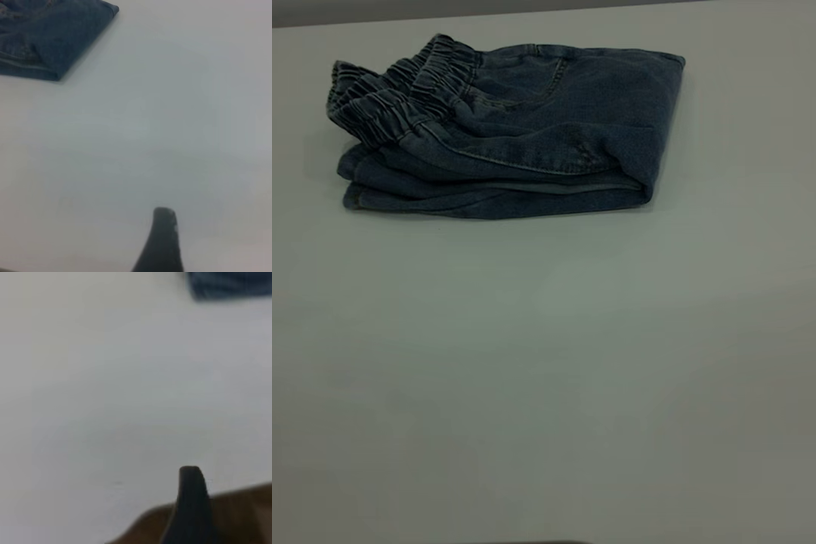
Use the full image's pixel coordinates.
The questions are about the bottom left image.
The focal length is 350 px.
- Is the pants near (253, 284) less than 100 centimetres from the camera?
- Yes.
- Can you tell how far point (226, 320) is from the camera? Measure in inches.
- 17 inches.
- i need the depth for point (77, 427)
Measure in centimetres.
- 39 centimetres.
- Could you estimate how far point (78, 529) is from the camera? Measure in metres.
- 0.33 metres.
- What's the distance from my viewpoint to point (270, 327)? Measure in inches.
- 17 inches.
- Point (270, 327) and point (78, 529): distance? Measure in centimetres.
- 32 centimetres.
